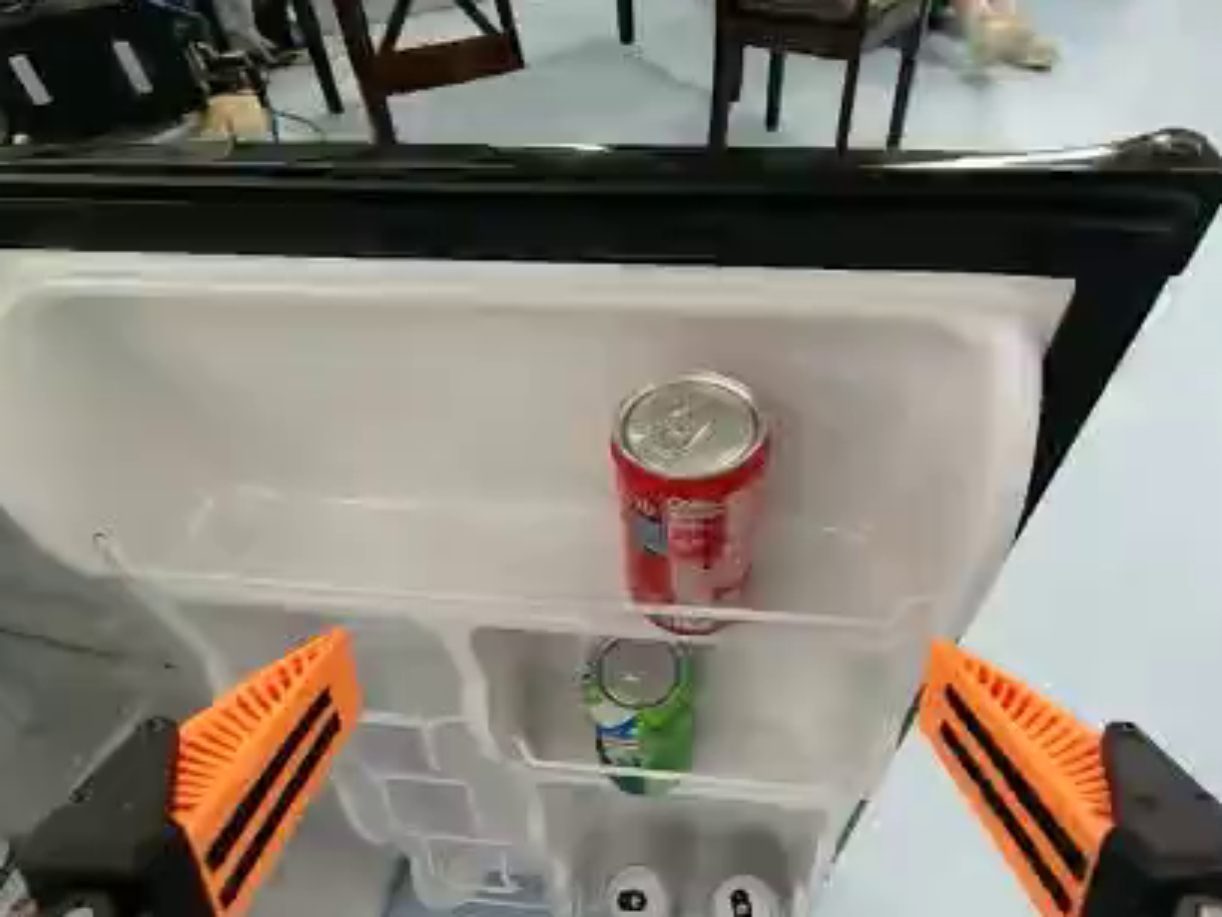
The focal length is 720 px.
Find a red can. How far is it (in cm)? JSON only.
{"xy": [690, 495], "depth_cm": 23.7}
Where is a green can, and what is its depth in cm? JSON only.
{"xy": [639, 717], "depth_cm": 37.7}
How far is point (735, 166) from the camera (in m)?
0.23
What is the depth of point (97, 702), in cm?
61.2
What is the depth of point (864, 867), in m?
0.79
